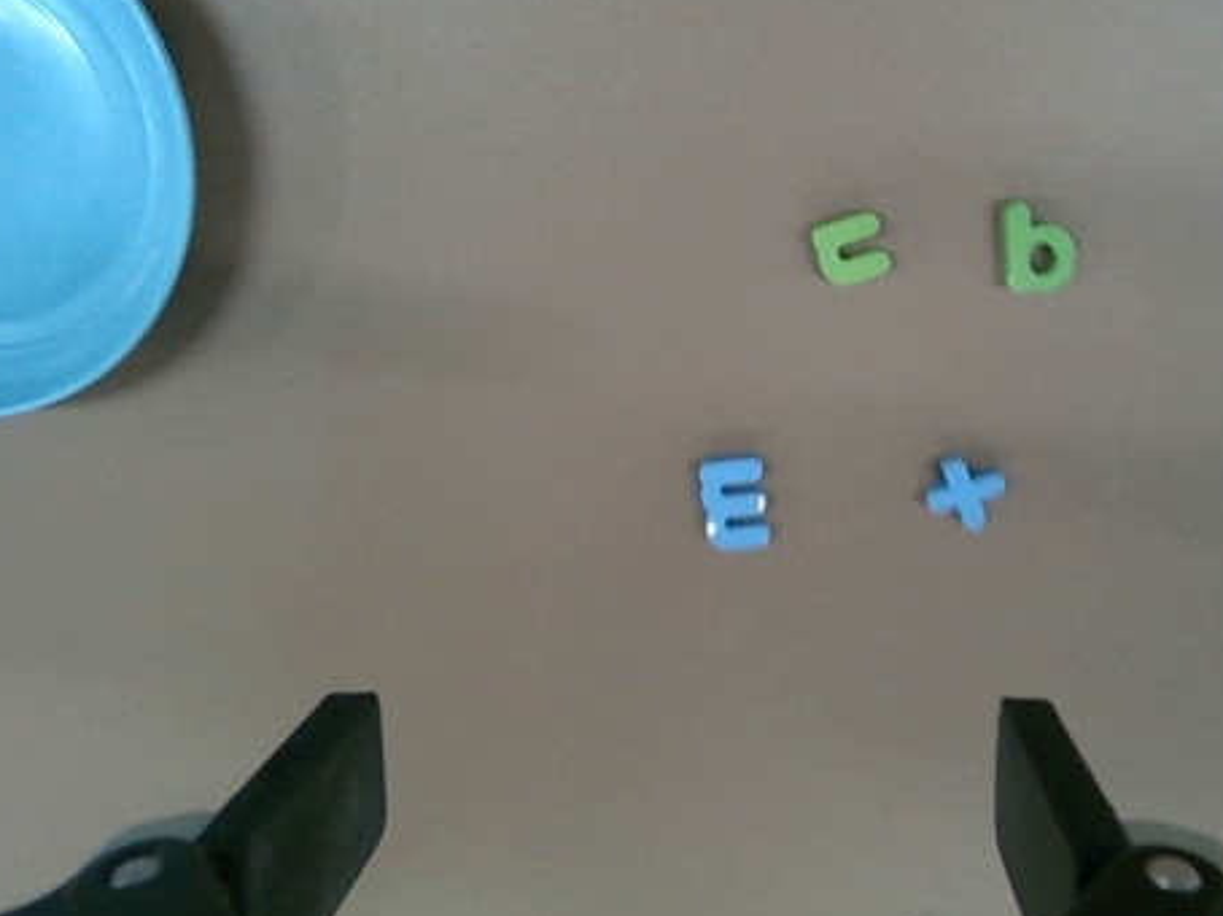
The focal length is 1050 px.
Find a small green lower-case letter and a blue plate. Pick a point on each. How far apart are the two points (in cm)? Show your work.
Small green lower-case letter: pixel (1035, 249), depth ≈ 37.7 cm
Blue plate: pixel (36, 127), depth ≈ 36.3 cm
Offset in the image plane ≈ 35.6 cm
Depth offset = 37.7 - 36.3 = 1.4 cm
Total distance = √(offset in the image plane² + depth offset²) = √(35.6² + 1.4²) = 35.6 cm
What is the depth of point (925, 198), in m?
0.375
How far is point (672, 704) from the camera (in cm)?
43.4
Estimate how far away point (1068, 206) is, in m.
0.375
